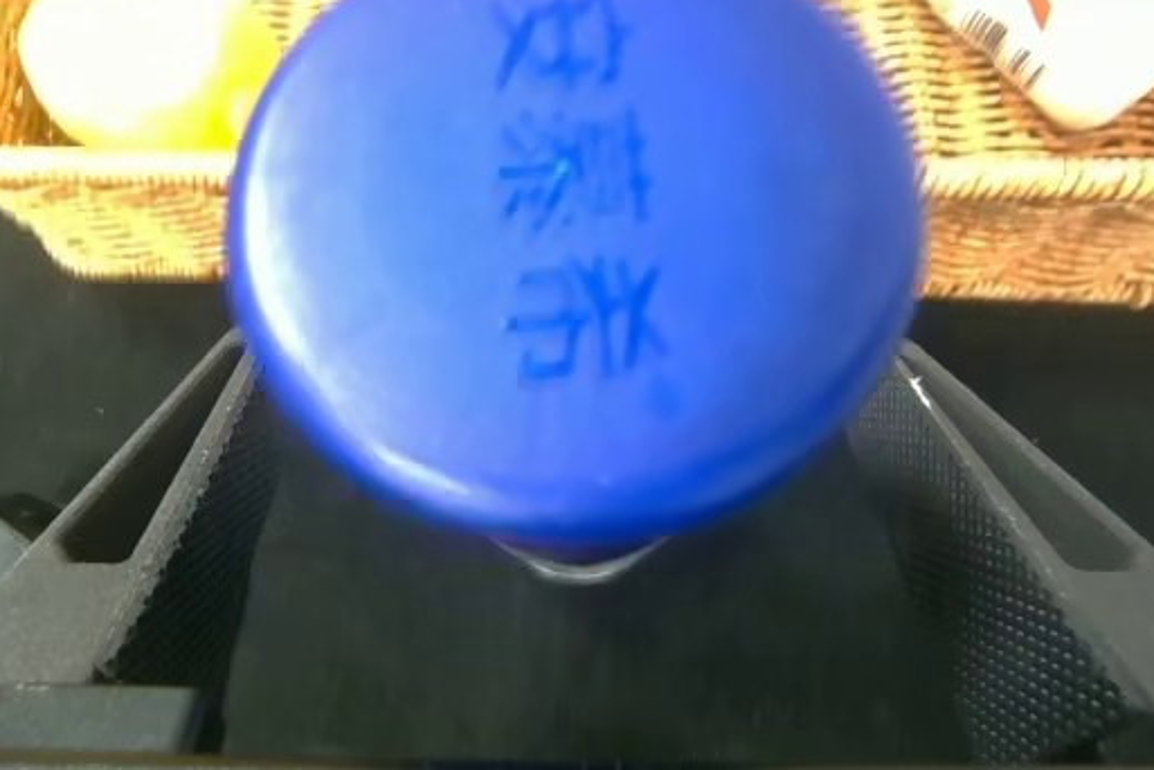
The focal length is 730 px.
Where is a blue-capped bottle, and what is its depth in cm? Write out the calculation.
Location: (574, 217)
Opposite edges: (232, 263), (918, 263)
Size in the image = 918 - 232 = 686 px
Real size ≈ 6.1 cm
Distance from the camera = focal length × real size / size in the image = 730 × 6.1 / 686 = 6.5 cm
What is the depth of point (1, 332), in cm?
24.5
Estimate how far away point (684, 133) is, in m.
0.064
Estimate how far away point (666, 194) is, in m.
0.062
